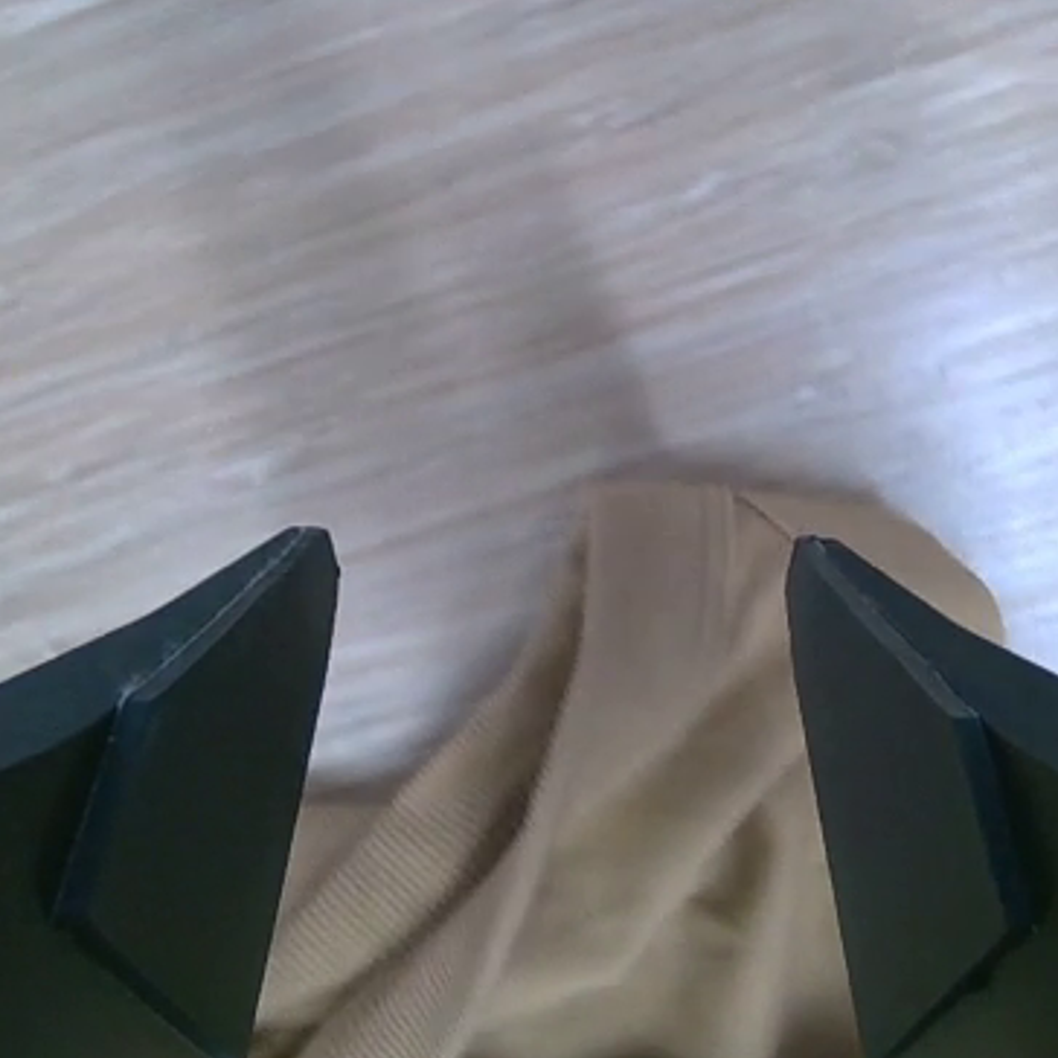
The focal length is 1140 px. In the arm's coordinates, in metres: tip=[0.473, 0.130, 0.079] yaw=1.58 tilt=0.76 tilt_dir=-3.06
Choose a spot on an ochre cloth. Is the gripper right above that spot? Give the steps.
Ochre cloth: pixel (579, 922)
Going straight down, the gripper lands at: (580, 483)
Offset right in the picture ≈ 0.001 m
Offset up in the picture ≈ -0.081 m
Picture right, in the arm's axes = (cos(yaw), sin(yaw)) = (cos(1.58), sin(1.58)) = (-0.009, 1.000)
Picture up, in the arm's axes = (-sin(yaw), cos(yaw)) = (-1.000, -0.009)
Move = offset right · picture right + offset up · picture up = 0.001 · (-0.009, 1.000) + (-0.081) · (-1.000, -0.009) = (0.081, 0.002) m
New position = tip + move = (0.473, 0.130) + (0.081, 0.002) = (0.554, 0.132) m
Length of the move = √(0.081² + 0.002²) = 0.081 m
Lined up (within 0.02 m)? 0.081 ≥ 0.02, so no
